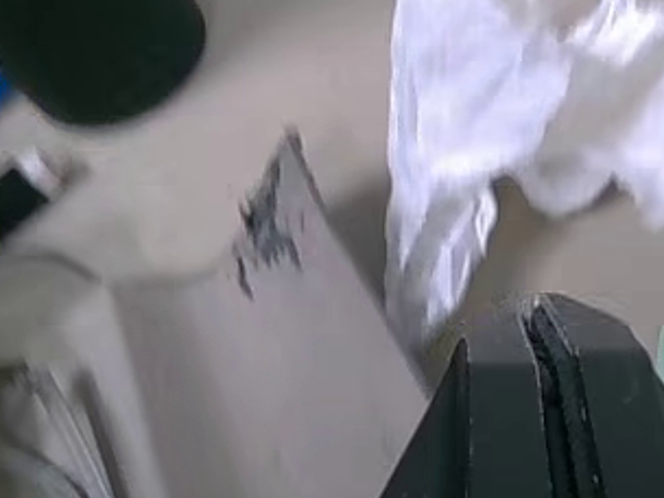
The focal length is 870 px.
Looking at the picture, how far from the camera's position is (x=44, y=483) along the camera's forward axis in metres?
0.20

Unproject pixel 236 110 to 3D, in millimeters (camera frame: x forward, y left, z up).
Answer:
(257, 27, 40)

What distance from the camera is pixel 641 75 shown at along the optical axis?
18.5 centimetres

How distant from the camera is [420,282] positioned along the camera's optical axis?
180 millimetres

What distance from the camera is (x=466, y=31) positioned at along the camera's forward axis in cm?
18.1

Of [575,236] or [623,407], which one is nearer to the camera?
[623,407]

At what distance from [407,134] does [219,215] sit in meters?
0.07

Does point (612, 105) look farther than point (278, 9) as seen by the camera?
No

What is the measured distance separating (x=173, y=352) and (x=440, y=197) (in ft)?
0.24

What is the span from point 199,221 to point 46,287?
0.142 feet

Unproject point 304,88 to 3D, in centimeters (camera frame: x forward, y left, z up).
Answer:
(25.2, 0.8, 4.6)

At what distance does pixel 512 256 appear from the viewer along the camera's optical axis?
195mm

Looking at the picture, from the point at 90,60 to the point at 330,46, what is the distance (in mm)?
66

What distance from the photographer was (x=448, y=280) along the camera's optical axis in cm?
17.6

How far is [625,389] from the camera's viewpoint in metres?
0.07

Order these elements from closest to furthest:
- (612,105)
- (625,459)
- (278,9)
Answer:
(625,459) < (612,105) < (278,9)

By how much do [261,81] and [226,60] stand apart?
0.056 feet

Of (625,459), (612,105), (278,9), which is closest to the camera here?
(625,459)

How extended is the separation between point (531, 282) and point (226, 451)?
7.6 centimetres

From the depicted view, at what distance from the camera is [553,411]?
0.07 meters

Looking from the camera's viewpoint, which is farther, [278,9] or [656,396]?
[278,9]

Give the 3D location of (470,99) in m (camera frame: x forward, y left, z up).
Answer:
(0.181, -0.029, 0.032)

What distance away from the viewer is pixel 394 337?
0.579ft
